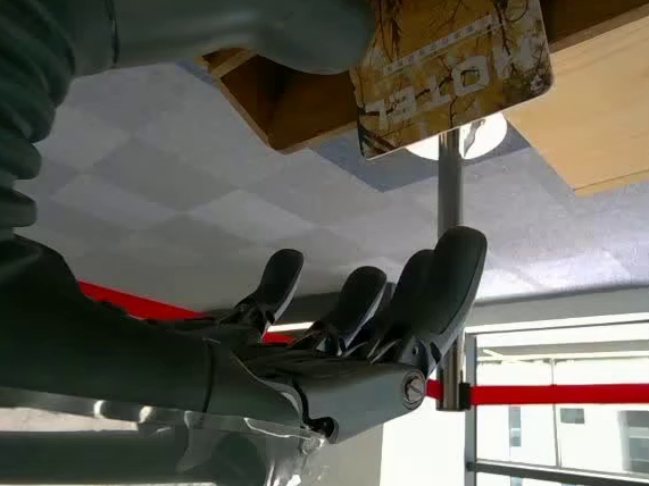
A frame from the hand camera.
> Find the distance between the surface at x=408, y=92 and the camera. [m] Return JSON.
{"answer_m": 0.109}
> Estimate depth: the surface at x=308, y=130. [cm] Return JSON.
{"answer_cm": 13.3}
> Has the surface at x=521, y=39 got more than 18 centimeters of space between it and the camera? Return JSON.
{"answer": false}
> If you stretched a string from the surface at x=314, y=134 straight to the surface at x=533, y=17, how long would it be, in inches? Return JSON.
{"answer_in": 2.3}
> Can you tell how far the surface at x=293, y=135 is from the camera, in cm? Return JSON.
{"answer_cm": 13.7}
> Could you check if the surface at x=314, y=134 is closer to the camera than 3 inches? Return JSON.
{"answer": false}
